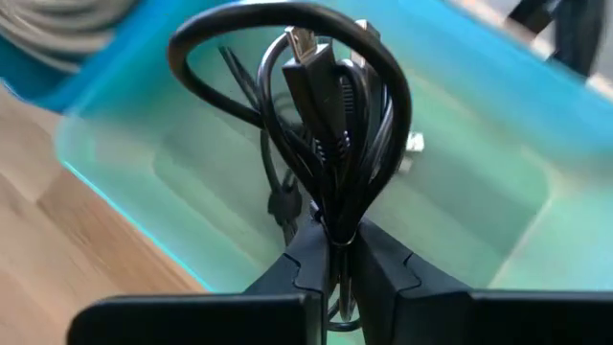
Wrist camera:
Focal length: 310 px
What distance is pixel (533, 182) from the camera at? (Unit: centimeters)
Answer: 20.6
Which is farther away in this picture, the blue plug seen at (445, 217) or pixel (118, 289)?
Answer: no blue plug visible
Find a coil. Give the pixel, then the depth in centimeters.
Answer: (335, 216), 8.9 centimeters
